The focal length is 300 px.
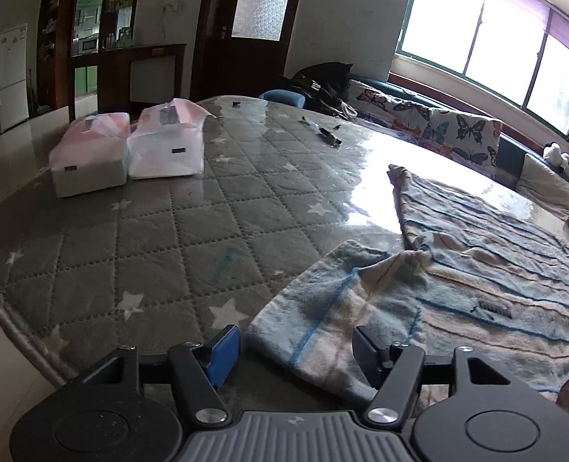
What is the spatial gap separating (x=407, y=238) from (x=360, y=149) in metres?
0.262

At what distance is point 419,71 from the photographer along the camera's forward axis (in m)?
2.211

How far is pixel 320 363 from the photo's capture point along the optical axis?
0.491 feet

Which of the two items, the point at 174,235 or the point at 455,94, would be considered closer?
the point at 174,235

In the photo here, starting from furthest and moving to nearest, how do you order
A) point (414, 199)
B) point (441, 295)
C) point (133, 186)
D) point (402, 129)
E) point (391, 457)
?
1. point (402, 129)
2. point (414, 199)
3. point (133, 186)
4. point (441, 295)
5. point (391, 457)

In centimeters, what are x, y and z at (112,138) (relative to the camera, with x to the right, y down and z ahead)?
(-17.9, -10.0, 25.6)

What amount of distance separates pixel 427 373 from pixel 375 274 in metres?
0.145

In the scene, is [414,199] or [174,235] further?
[414,199]

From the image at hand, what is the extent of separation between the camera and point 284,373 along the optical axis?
0.495 ft

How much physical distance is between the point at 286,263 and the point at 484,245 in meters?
0.264

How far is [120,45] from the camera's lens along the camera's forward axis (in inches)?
80.07

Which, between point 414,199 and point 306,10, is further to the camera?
point 306,10

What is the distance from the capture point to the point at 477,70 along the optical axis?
2.088m

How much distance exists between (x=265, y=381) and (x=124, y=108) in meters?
3.374

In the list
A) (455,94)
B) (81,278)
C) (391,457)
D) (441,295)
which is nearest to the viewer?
(391,457)

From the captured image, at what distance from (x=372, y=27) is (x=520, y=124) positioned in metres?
1.704

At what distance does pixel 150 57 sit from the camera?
1960 mm

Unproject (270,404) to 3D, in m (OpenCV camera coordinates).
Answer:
(-0.008, 0.090, 0.134)

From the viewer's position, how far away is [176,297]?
0.597 feet

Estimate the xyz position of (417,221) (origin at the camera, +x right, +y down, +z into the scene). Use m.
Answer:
(0.150, -0.014, 0.308)

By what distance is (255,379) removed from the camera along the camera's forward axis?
14.5 cm

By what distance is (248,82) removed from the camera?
2.347 m

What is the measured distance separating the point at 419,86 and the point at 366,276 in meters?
2.392
